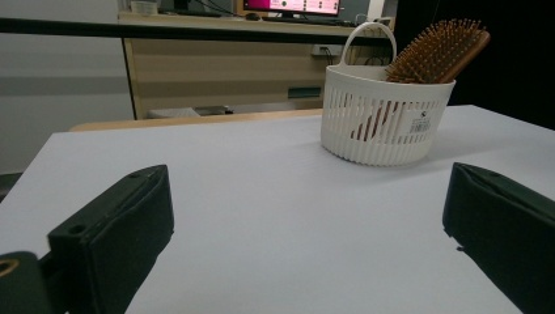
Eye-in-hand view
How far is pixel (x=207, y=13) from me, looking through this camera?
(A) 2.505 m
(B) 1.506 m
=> B
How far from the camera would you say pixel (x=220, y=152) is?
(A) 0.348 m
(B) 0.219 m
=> A
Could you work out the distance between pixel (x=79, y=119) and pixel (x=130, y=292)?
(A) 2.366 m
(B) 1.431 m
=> B
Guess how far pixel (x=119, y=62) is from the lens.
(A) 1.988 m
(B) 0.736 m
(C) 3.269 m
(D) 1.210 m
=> D
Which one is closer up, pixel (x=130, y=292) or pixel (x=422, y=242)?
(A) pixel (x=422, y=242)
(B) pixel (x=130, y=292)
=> B
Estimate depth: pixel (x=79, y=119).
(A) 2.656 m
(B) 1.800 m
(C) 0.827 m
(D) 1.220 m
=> D
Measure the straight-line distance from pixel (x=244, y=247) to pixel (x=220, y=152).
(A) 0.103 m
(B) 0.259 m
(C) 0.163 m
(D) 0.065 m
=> C
